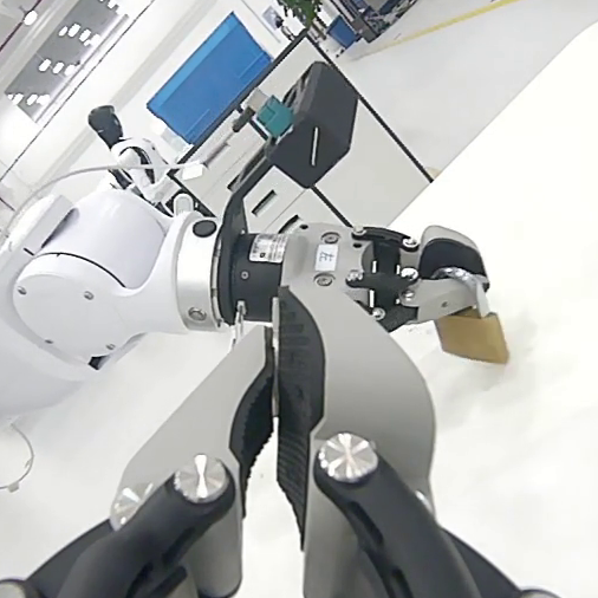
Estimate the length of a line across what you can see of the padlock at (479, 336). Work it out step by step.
Actual size ≈ 4.2 cm
Endpoints: (436, 329), (505, 341)
Apparent size = √((505 - 436)² + (341 - 329)²) = 70 px
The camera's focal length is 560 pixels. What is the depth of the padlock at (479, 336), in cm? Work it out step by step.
Depth = focal length · actual size / apparent size = 560 · 4.2 / 70 = 33.6 cm
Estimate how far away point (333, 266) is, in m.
0.341
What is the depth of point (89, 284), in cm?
33.7
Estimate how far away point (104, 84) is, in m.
5.928
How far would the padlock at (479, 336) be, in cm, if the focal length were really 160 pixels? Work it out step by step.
Depth = focal length · actual size / apparent size = 160 · 4.2 / 70 = 9.6 cm
